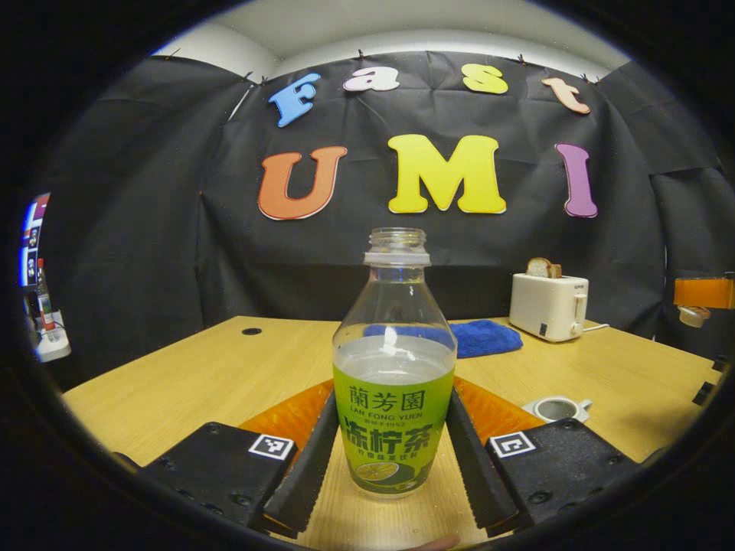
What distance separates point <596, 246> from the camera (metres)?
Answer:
That's 0.516m.
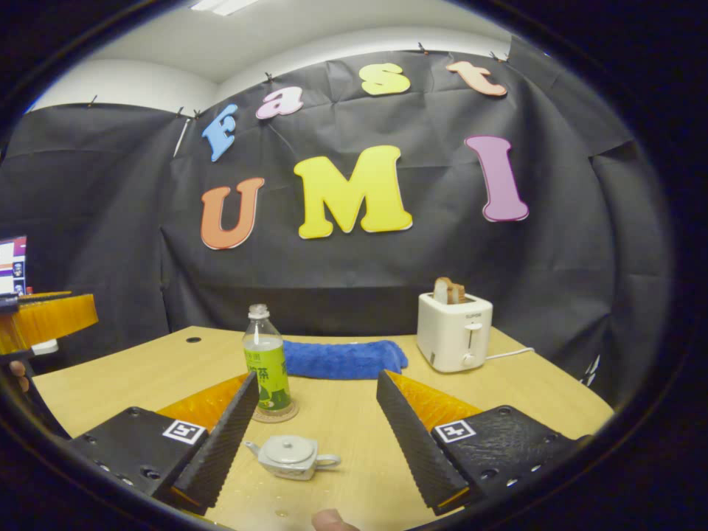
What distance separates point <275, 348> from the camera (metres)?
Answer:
That's 0.304m.
